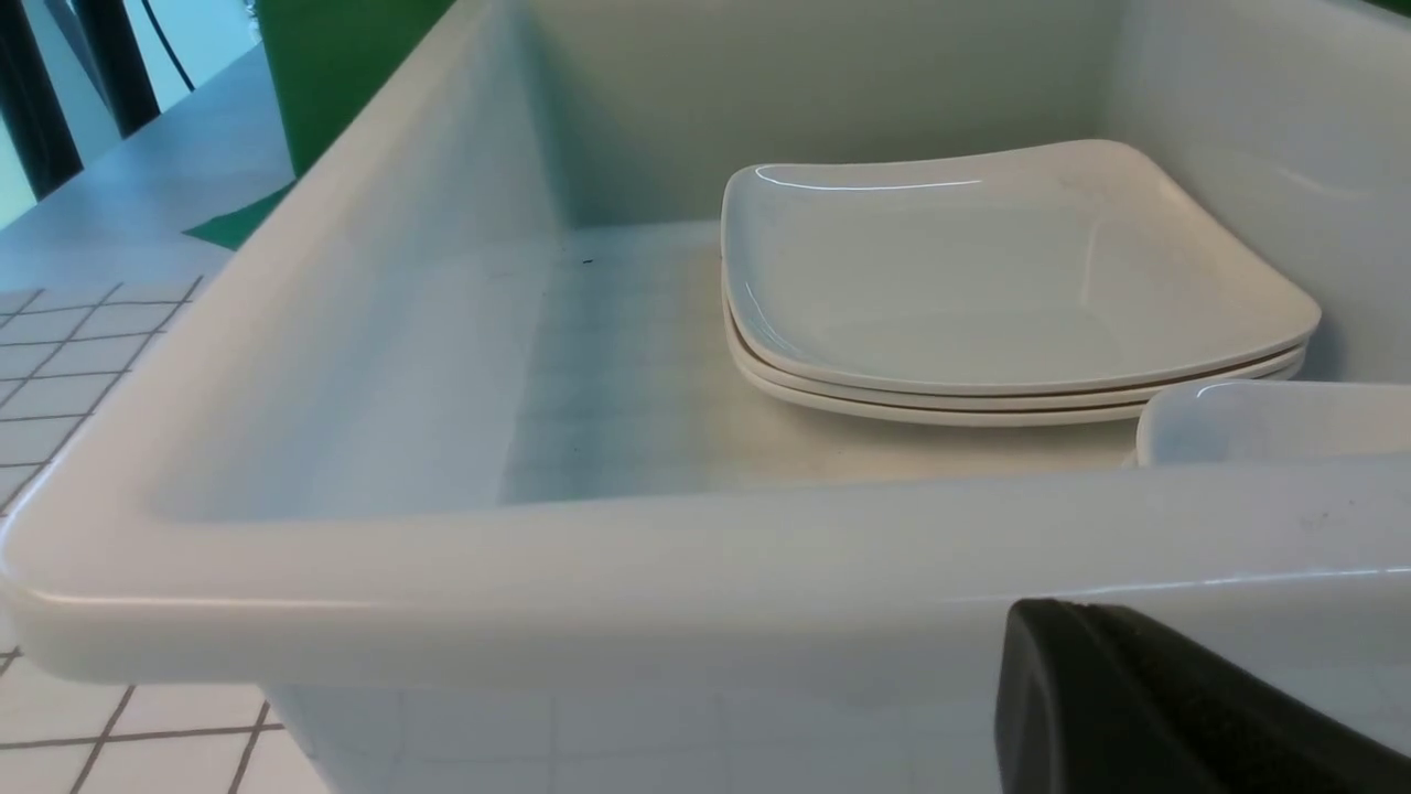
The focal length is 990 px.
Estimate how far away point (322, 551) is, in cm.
15.5
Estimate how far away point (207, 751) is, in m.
0.300
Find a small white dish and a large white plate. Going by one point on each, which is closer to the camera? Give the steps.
Small white dish: at (1241, 420), depth ≈ 31.2 cm
Large white plate: at (1026, 271), depth ≈ 47.6 cm
Comparison: 31.2 < 47.6
Answer: small white dish
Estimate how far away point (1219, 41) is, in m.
0.482
